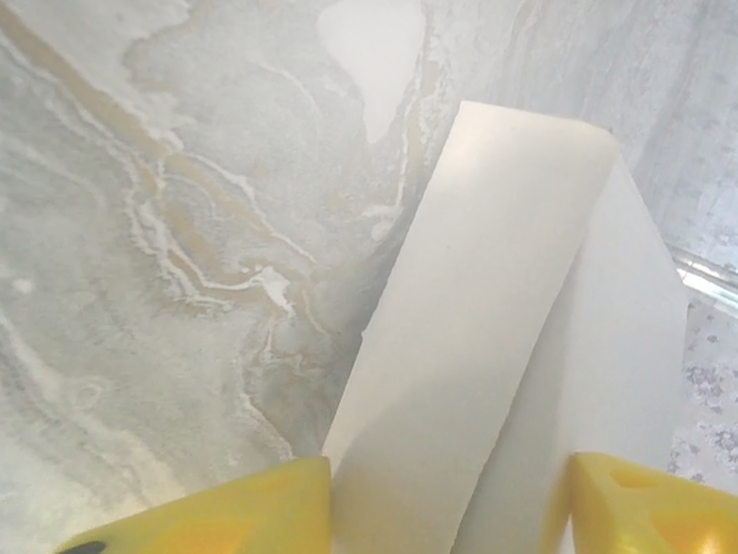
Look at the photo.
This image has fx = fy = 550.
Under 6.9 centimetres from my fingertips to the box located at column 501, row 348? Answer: Yes
